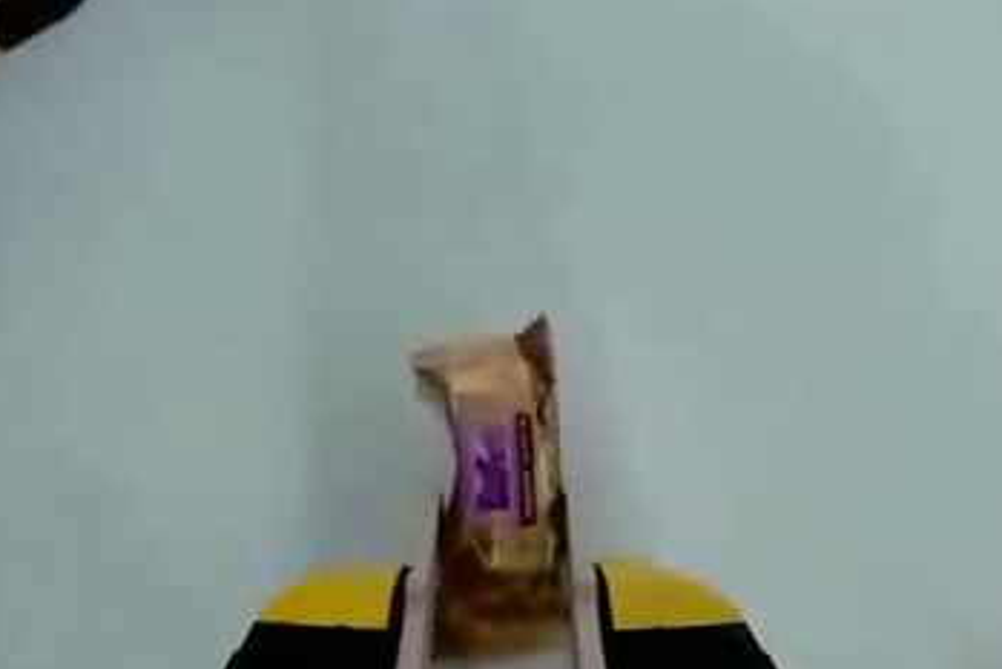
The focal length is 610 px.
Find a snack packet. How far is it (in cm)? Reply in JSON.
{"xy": [501, 595], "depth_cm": 13.1}
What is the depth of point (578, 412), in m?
0.164
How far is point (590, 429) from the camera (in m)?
0.161
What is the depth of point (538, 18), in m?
0.249
